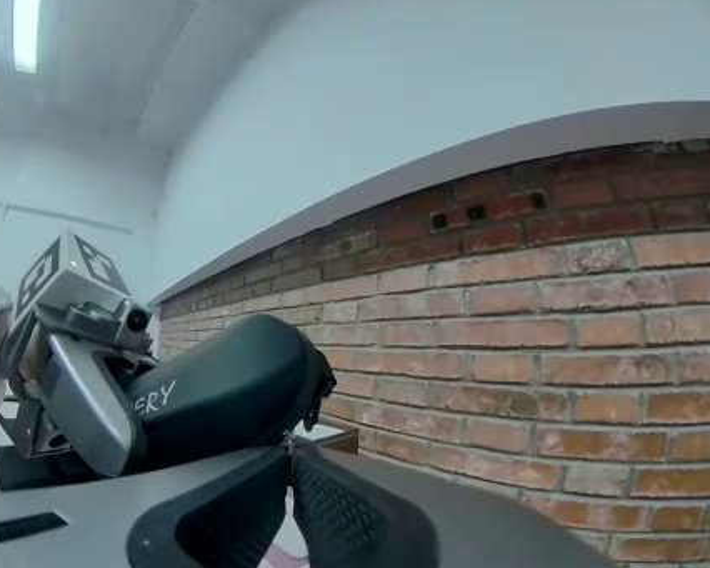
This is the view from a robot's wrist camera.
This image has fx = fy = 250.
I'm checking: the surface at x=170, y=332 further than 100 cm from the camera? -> Yes.
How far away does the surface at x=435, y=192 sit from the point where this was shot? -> 56.1 cm.
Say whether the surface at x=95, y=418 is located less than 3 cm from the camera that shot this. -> No.
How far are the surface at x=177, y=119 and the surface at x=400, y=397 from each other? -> 278.0 cm.
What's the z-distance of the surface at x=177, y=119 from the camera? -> 180.3 cm.
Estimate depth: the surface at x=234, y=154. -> 99.8 cm.
